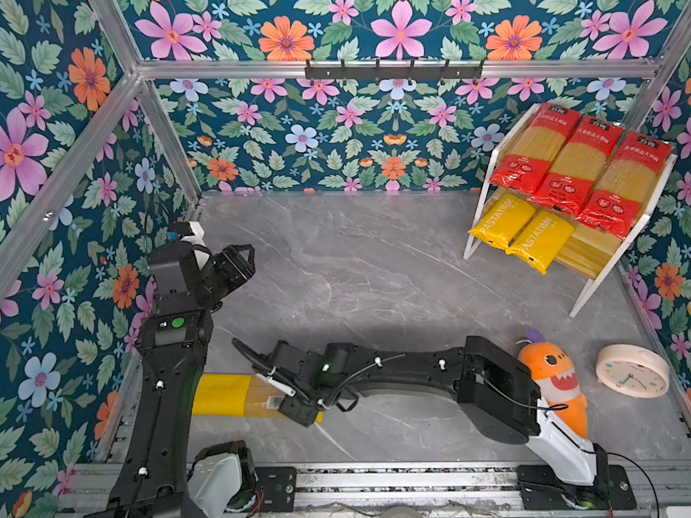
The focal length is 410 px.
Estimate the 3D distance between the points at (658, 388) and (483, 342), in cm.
52.5
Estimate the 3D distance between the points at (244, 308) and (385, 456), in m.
0.462
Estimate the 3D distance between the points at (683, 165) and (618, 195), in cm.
31.0
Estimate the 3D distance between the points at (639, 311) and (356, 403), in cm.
77.2
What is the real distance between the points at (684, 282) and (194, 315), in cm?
99.3
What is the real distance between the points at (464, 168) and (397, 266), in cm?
36.4
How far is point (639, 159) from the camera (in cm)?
79.2
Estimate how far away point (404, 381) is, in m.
0.553
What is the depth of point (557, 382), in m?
0.796
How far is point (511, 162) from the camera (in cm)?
78.7
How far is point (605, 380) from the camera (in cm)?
86.8
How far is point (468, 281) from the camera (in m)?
1.052
